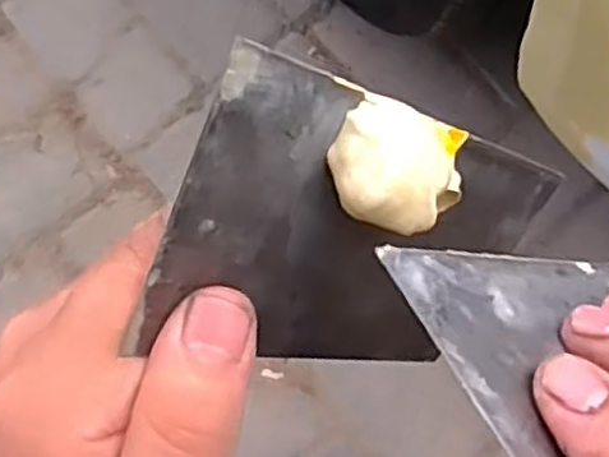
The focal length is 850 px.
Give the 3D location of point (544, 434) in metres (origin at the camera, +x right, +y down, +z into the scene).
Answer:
(0.044, 0.038, 0.156)

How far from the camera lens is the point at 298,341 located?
0.226 m

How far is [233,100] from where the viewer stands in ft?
0.543

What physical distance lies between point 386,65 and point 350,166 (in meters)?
0.620

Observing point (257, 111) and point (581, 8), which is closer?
point (257, 111)

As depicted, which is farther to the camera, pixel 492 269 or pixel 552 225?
pixel 552 225

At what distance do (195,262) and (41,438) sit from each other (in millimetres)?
50

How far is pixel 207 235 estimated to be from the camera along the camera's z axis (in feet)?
0.602

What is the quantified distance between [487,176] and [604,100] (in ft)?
0.781

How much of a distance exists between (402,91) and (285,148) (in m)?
0.616

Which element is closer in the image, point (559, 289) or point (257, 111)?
point (257, 111)

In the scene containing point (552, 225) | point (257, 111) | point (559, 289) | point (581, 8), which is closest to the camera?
point (257, 111)

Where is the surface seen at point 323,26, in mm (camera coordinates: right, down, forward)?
(18, -190, 798)

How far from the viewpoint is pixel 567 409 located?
154mm

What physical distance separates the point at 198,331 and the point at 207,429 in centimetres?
2.1

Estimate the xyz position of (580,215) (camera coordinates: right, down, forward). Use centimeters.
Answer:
(24.8, -1.2, 75.8)

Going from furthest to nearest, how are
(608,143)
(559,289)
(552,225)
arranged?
(552,225), (608,143), (559,289)

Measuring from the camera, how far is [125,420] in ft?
0.619

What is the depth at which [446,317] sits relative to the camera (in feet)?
0.520

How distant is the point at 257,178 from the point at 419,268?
4.3cm

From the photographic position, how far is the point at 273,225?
0.195m

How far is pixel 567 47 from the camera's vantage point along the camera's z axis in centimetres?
43.5

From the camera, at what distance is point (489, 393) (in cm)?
15.3
